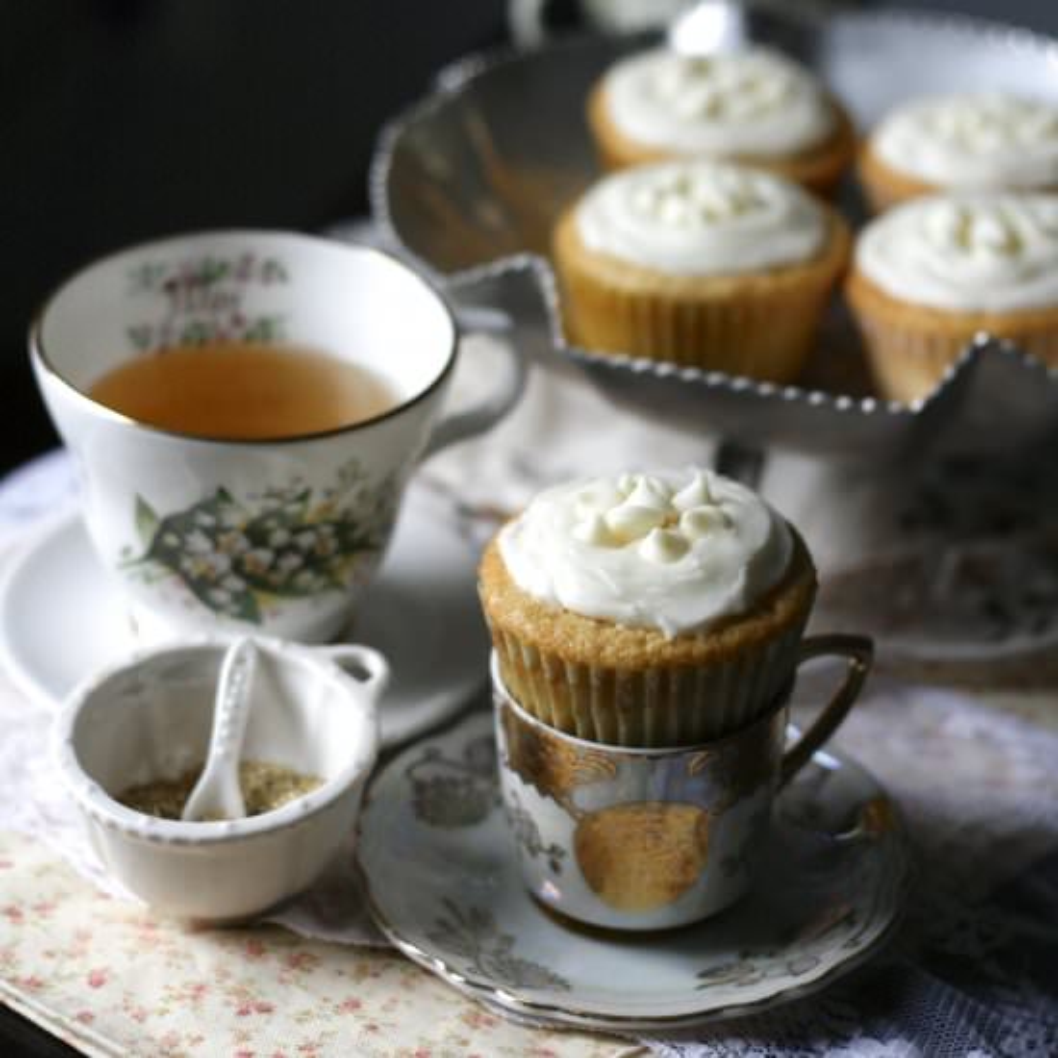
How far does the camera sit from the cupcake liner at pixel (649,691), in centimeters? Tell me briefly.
The cupcake liner at pixel (649,691) sits about 51.4 cm away.

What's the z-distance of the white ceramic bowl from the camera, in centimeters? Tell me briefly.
Maybe 56.7 cm.

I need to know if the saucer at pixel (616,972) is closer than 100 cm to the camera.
yes

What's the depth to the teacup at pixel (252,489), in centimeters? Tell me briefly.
About 58.3 cm.

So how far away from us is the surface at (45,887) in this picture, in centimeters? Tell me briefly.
Around 56.3 cm.

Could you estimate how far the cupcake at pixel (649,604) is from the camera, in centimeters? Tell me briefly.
I'd estimate 51.2 cm.

